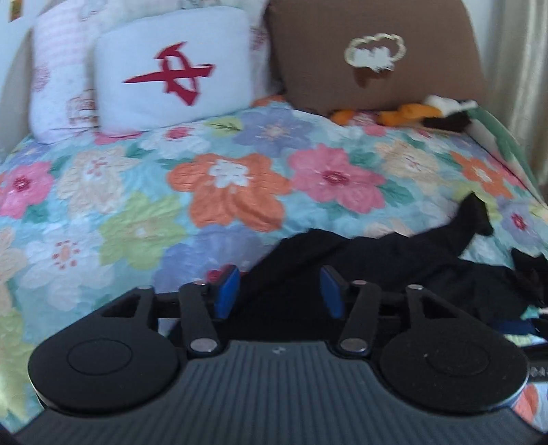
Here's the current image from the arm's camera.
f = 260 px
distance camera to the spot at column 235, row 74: 44.6 cm
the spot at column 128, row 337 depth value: 5.7 cm
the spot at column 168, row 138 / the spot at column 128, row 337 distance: 42.6 cm
